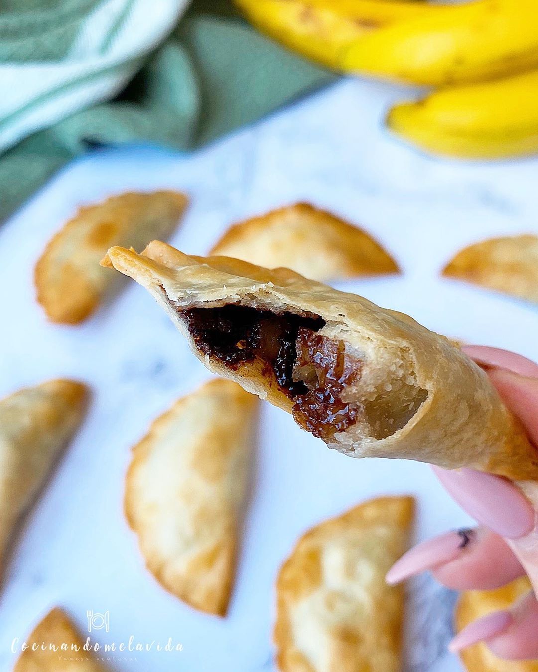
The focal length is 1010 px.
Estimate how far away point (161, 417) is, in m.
0.405
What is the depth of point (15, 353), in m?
0.425
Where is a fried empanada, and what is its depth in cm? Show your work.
Position in the image: (194, 492)
Opposite edges: (182, 599), (205, 383)
Apparent size = sqrt((205 - 182)^2 + (599 - 383)^2) = 217 px
Real size ≈ 8.3 cm
Distance = focal length * real size / apparent size = 1010 * 8.3 / 217 = 38.6 cm
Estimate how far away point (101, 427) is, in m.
0.410
